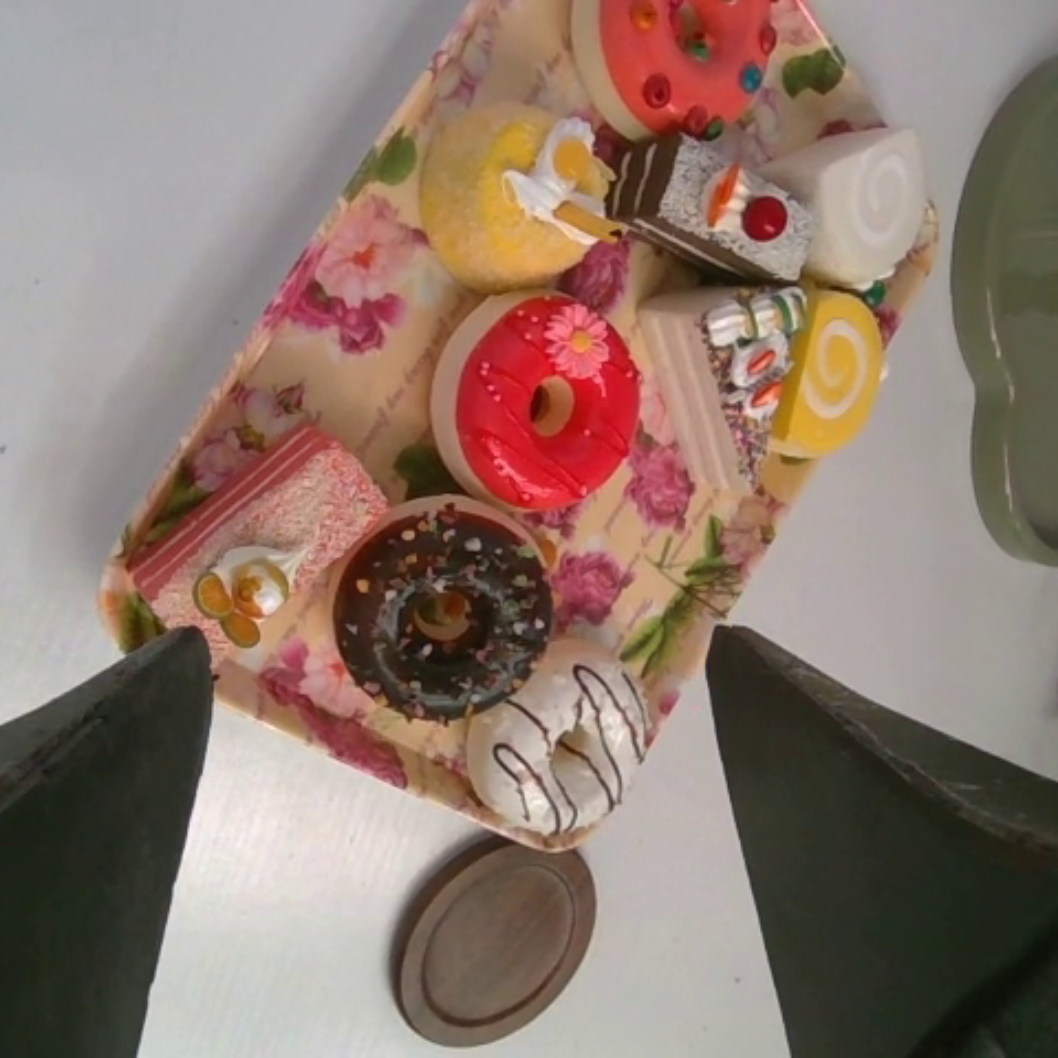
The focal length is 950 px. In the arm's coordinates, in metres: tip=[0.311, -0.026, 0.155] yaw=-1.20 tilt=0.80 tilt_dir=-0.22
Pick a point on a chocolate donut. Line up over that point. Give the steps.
Chocolate donut: at (441, 589)
Going straight down, the gripper lands at: (248, 514)
Offset right in the picture: about 0.055 m
Offset up in the picture: about -0.028 m
Picture right, in the arm's axes = (cos(yaw), sin(yaw)) = (cos(-1.20), sin(-1.20)) = (0.362, -0.932)
Picture up, in the arm's axes = (-sin(yaw), cos(yaw)) = (0.932, 0.362)
Move = offset right * picture right + offset up * picture up = 0.055 * (0.362, -0.932) + (-0.028) * (0.932, 0.362) = (-0.006, -0.061) m
New position = tip + move = (0.311, -0.026) + (-0.006, -0.061) = (0.305, -0.087) m
Distance to move = sqrt((-0.006)^2 + (-0.061)^2) = 0.061 m
Lined up before moving (within 0.02 m)? 0.061 >= 0.02, so no
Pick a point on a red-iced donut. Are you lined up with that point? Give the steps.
Red-iced donut: at (538, 375)
Going straight down, the gripper lands at: (248, 514)
Offset right in the picture: about 0.089 m
Offset up in the picture: about 0.032 m
Picture right, in the arm's axes = (cos(yaw), sin(yaw)) = (cos(-1.20), sin(-1.20)) = (0.362, -0.932)
Picture up, in the arm's axes = (-sin(yaw), cos(yaw)) = (0.932, 0.362)
Move = offset right * picture right + offset up * picture up = 0.089 * (0.362, -0.932) + 0.032 * (0.932, 0.362) = (0.062, -0.071) m
New position = tip + move = (0.311, -0.026) + (0.062, -0.071) = (0.373, -0.097) m
Distance to move = sqrt(0.062^2 + (-0.071)^2) = 0.094 m
Lined up (within 0.02 m)? 0.094 >= 0.02, so no
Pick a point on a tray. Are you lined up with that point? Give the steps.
Tray: at (662, 541)
Going straight down, the gripper lands at: (248, 514)
Offset right in the picture: about 0.166 m
Offset up in the picture: about -0.036 m
Picture right, in the arm's axes = (cos(yaw), sin(yaw)) = (cos(-1.20), sin(-1.20)) = (0.362, -0.932)
Picture up, in the arm's axes = (-sin(yaw), cos(yaw)) = (0.932, 0.362)
Move = offset right * picture right + offset up * picture up = 0.166 * (0.362, -0.932) + (-0.036) * (0.932, 0.362) = (0.027, -0.168) m
New position = tip + move = (0.311, -0.026) + (0.027, -0.168) = (0.338, -0.194) m
Distance to move = sqrt(0.027^2 + (-0.168)^2) = 0.170 m
Lined up (within 0.02 m)? 0.170 >= 0.02, so no
